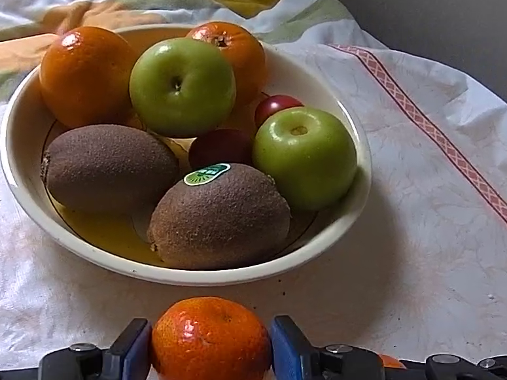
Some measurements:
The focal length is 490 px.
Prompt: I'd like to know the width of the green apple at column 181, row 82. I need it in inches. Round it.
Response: 2 inches.

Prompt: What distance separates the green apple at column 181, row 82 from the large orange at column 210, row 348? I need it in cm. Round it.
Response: 14 centimeters.

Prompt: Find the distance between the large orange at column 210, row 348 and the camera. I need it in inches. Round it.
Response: 5 inches.

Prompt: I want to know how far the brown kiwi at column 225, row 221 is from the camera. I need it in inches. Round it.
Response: 8 inches.

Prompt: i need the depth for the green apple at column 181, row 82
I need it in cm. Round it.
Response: 23 centimeters.

